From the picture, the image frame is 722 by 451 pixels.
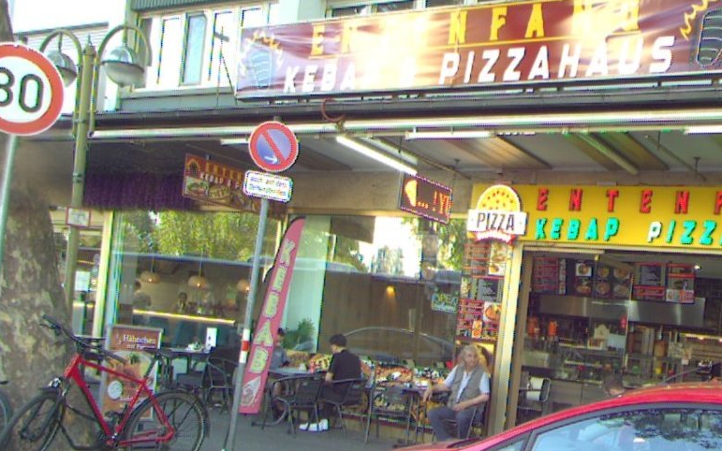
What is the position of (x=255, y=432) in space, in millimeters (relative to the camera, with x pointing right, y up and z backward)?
(-1252, -2390, -11156)

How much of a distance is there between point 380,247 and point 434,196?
180cm

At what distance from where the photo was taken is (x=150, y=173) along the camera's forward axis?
14.8 metres

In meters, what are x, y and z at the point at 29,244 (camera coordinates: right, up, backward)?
(-2.34, -0.16, -7.08)

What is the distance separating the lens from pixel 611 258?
419 inches

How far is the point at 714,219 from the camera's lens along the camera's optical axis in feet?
30.9

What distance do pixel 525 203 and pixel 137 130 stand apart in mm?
4871

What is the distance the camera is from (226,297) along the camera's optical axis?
22590 mm

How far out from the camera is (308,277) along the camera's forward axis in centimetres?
1337

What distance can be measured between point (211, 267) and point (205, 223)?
566 centimetres

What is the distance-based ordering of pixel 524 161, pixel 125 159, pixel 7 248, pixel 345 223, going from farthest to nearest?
pixel 125 159 > pixel 345 223 > pixel 524 161 > pixel 7 248

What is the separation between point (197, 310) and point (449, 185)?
9361mm

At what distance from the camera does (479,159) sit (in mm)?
10990

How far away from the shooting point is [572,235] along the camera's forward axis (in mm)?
10415

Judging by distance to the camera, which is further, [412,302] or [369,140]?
[412,302]

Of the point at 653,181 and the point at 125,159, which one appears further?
the point at 125,159

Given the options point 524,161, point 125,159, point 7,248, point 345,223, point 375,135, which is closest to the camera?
point 7,248

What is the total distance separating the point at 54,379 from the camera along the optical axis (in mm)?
7034

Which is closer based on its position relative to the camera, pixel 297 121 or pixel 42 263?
pixel 42 263

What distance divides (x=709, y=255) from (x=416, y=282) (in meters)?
4.00

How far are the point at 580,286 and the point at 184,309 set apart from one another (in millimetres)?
9512

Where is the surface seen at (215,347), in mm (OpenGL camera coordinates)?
(-2036, -1696, -13548)

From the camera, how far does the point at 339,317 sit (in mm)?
13422
